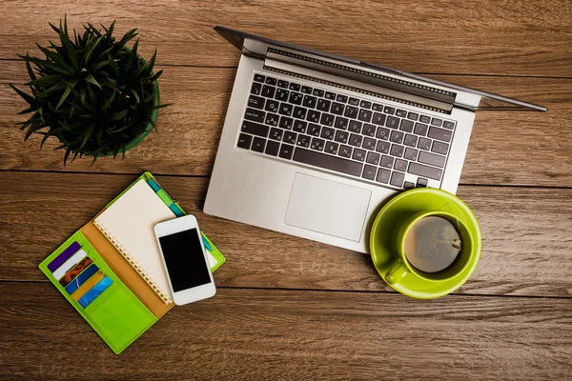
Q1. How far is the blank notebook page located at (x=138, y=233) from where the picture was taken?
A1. 85.0 cm

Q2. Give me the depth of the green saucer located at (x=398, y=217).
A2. 81.8 cm

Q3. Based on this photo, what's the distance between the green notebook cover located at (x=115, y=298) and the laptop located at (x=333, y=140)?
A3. 35.8 cm

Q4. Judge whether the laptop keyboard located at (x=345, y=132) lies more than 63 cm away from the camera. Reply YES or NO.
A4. YES

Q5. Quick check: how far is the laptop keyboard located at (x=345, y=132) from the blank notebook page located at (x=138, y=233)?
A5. 30.7 cm

